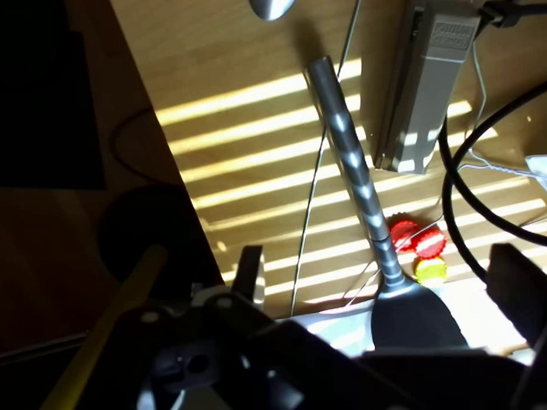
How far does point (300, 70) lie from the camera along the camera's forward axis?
330 mm

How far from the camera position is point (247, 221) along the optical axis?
0.381 meters

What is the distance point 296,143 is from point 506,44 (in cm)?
18.4

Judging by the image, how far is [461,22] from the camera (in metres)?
0.262

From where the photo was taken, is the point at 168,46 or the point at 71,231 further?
the point at 71,231

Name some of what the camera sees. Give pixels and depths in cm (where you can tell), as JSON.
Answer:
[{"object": "thin wire", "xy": [306, 221]}, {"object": "spatula", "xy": [352, 151], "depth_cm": 32.6}]

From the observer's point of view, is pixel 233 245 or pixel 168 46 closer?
pixel 168 46

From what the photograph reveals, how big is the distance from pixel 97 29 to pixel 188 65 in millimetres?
842

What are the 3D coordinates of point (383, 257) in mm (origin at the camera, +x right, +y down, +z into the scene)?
(97, 46, 361)

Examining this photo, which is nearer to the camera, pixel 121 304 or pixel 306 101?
pixel 306 101

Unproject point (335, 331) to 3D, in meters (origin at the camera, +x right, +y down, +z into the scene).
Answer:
(0.062, 0.126, 0.411)

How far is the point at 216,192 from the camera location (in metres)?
0.370

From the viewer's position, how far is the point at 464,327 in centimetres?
42.2

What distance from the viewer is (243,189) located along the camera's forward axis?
369 millimetres

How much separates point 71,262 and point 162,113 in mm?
1098

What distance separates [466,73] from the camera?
12.95 inches

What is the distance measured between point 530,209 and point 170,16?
0.351 metres

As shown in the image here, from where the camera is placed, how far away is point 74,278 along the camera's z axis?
130.8 cm
